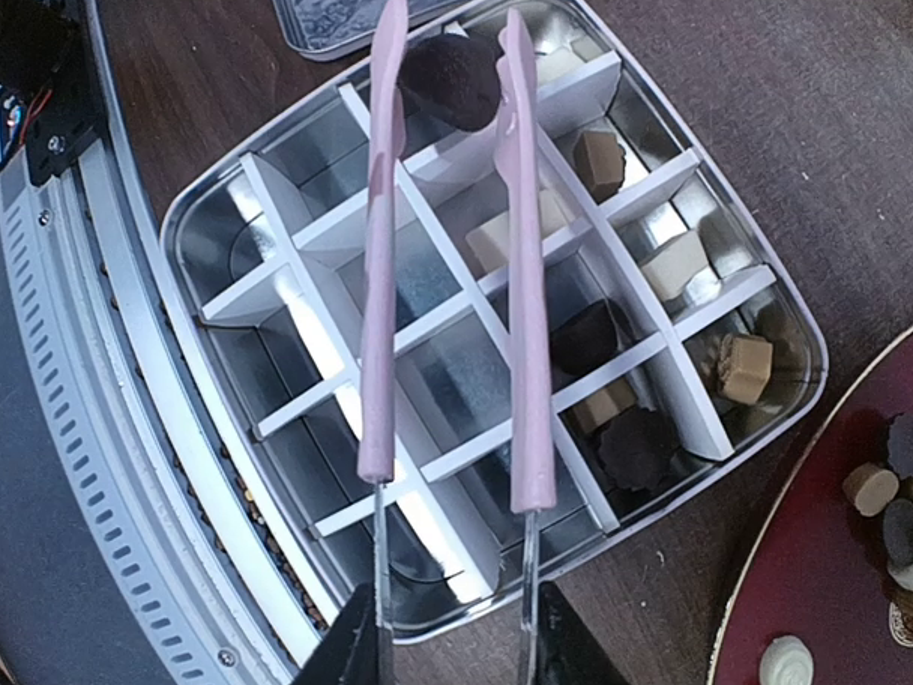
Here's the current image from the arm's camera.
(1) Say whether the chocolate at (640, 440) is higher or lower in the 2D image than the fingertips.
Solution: Higher
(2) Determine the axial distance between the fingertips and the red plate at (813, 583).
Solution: 5.1 cm
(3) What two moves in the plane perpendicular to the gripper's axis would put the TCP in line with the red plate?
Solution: Right by 16.7 cm, down by 9.0 cm
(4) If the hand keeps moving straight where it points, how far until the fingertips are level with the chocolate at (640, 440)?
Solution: 7.4 cm
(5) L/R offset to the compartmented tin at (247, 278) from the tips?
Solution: Left by 7.2 cm
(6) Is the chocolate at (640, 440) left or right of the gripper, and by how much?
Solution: Right by 6.4 cm
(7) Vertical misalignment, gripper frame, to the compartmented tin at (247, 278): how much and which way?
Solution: Up by 3.6 cm
